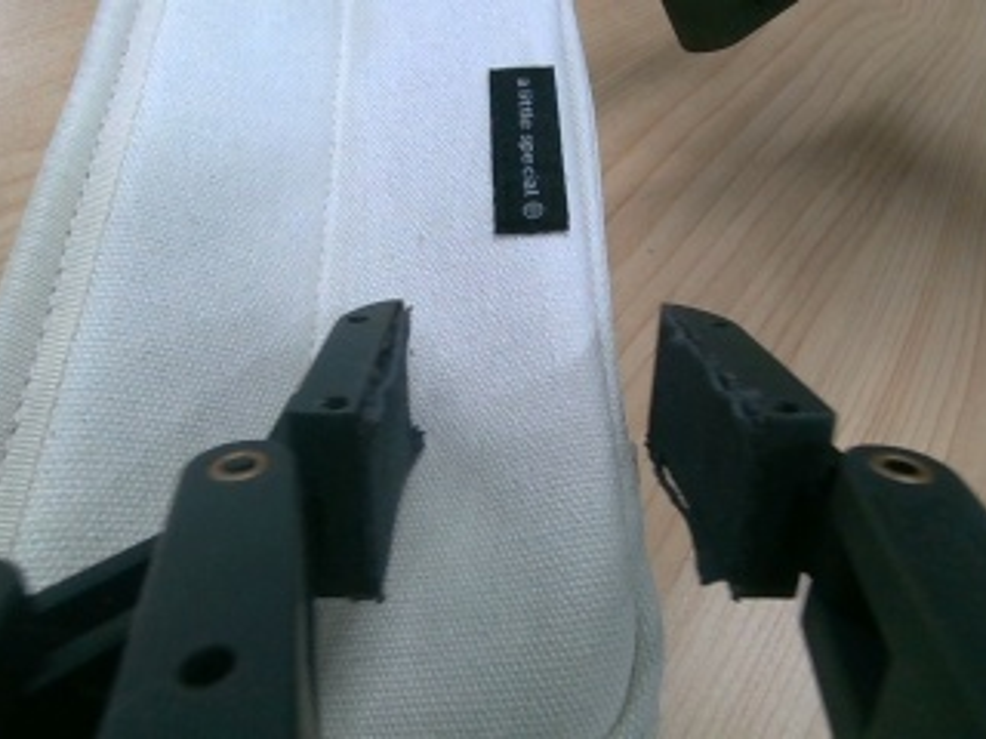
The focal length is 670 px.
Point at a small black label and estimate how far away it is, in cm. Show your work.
Pixel: (525, 90)
Edge pixels: (496, 153), (560, 147)
Span in pixels = √((560 − 496)² + (153 − 147)²) = 64 px
Real span ≈ 1.3 cm
Distance = focal length × real span ÷ span in pixels = 670 × 1.3 ÷ 64 = 13.6 cm
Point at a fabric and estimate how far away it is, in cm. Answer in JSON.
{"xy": [266, 195], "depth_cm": 13.6}
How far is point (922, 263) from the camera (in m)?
0.218
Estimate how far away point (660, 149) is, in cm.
21.0
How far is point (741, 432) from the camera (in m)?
0.075
